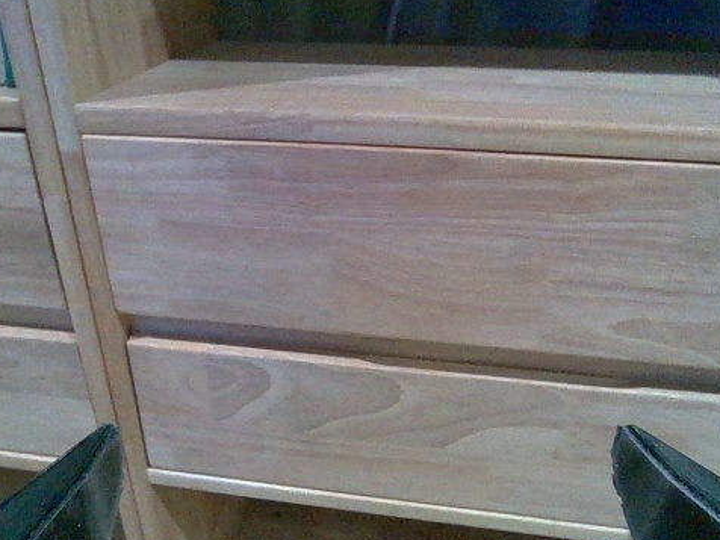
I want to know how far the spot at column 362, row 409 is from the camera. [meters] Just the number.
0.451
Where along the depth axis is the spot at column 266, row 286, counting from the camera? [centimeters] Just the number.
40.7
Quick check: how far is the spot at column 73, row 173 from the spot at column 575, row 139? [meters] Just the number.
0.306
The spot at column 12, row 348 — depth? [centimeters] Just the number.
46.0
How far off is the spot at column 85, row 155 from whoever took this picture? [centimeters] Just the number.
37.6
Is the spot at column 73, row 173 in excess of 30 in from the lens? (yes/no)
No.
